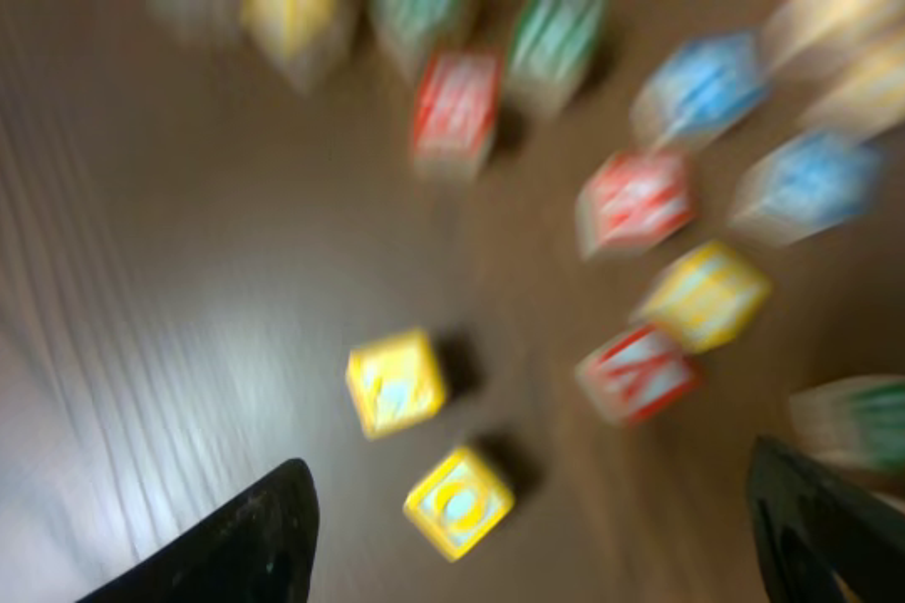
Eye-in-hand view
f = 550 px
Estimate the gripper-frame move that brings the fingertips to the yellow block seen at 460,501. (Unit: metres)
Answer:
0.021 m to the left, then 0.081 m down, then 0.080 m forward
